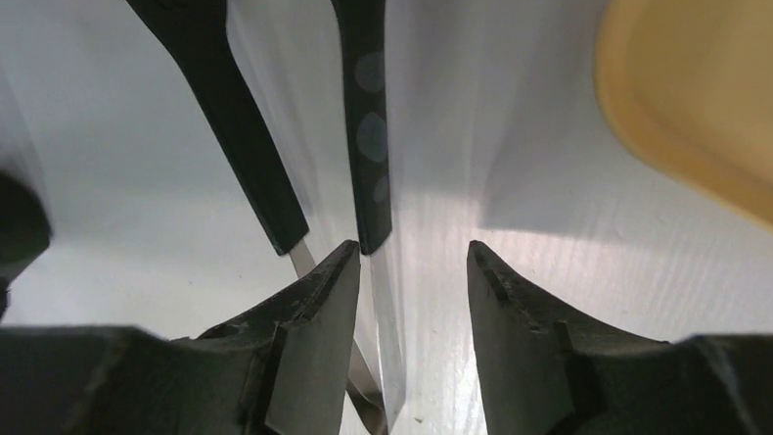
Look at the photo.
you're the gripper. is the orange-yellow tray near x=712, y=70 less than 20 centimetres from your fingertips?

yep

